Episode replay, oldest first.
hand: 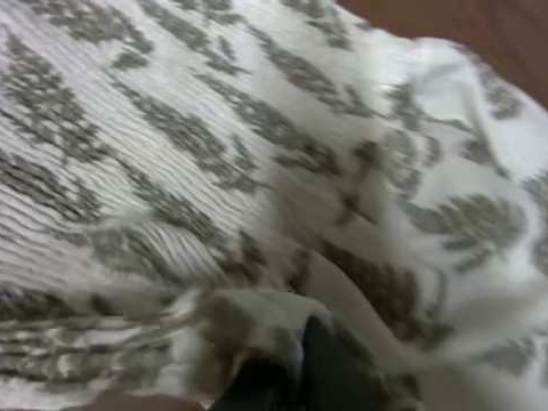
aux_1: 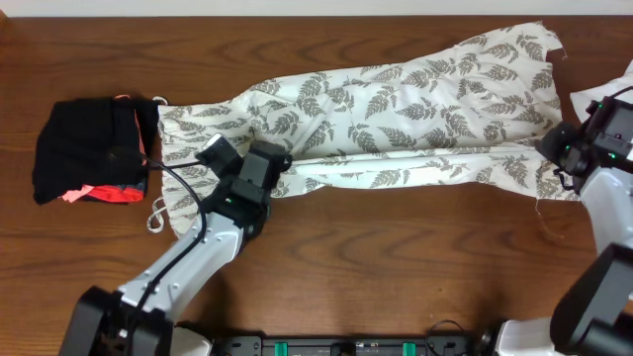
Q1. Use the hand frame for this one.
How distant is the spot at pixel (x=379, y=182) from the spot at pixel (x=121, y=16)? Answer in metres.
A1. Approx. 0.165 m.

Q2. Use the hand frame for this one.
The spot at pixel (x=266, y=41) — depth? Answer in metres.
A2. Approx. 0.215 m.

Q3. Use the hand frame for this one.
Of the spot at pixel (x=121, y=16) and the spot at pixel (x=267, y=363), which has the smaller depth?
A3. The spot at pixel (x=267, y=363).

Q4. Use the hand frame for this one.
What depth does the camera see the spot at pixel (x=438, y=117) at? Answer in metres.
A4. Approx. 0.245 m.

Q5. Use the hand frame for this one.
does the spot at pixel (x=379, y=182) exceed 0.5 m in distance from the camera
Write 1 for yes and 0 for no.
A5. 0

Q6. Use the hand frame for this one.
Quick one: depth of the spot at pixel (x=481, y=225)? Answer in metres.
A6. Approx. 0.223 m.

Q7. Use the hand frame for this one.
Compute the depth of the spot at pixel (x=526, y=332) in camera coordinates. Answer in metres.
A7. Approx. 0.219 m.

